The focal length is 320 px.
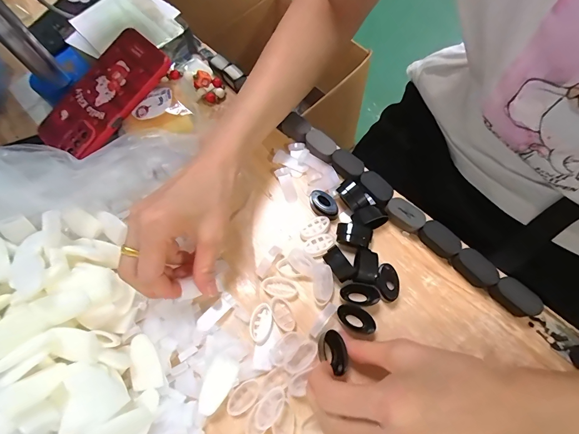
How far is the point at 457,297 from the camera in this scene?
295 millimetres

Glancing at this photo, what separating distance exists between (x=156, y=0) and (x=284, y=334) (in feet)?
1.42

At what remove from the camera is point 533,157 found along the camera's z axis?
0.27 meters

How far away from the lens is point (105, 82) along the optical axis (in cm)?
36.3

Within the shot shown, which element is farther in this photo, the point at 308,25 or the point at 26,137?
the point at 26,137

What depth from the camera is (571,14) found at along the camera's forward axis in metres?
0.19

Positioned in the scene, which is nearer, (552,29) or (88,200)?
(552,29)

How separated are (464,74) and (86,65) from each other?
44.4 centimetres

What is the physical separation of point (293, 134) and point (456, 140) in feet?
0.60

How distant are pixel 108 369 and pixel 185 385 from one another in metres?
0.06

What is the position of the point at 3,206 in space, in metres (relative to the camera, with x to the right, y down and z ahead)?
(-0.248, -0.009, 0.281)

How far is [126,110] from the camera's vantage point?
0.36 m

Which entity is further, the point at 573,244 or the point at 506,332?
the point at 573,244

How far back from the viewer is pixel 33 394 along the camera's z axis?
0.730ft

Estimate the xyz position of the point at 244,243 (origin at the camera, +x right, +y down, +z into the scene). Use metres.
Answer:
(-0.045, 0.027, 0.326)

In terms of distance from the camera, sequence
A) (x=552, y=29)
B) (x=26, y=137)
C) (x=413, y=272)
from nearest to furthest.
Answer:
(x=552, y=29) < (x=413, y=272) < (x=26, y=137)

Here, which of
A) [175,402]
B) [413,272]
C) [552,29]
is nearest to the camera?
[552,29]

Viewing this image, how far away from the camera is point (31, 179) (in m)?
0.29

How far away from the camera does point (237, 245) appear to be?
0.32 m

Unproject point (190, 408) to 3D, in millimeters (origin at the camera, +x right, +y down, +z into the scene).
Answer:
(-81, 157, 266)

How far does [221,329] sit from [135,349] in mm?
73

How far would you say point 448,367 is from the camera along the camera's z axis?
21.7 centimetres

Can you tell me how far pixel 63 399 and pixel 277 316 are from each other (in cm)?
17.0
